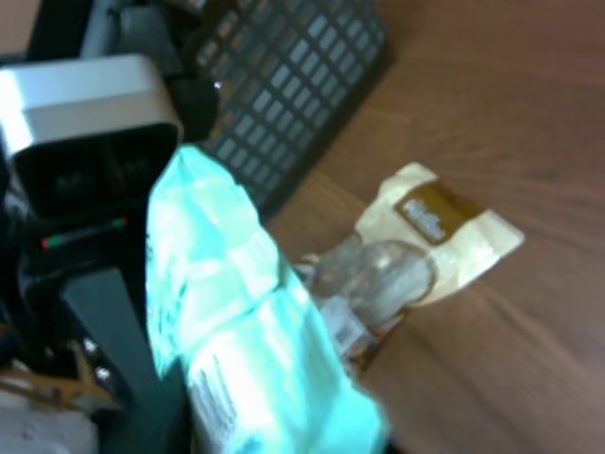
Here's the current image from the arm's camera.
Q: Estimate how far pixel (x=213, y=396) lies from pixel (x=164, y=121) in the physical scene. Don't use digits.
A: sixty-nine millimetres
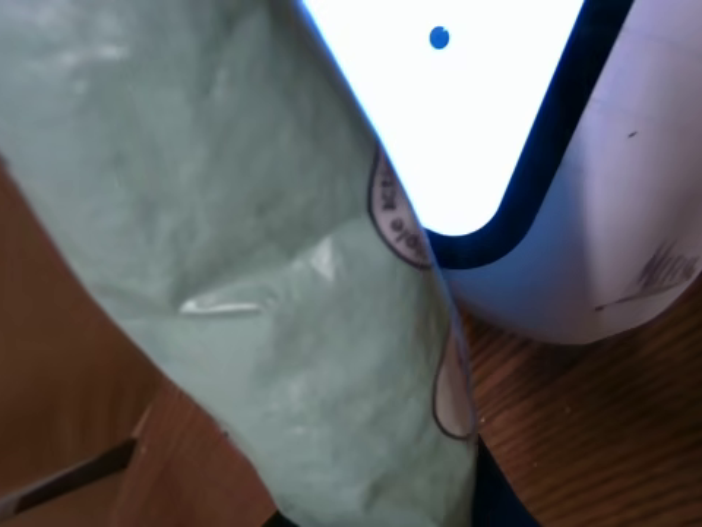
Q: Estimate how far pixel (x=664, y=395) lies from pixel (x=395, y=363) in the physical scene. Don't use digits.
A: one hundred two millimetres
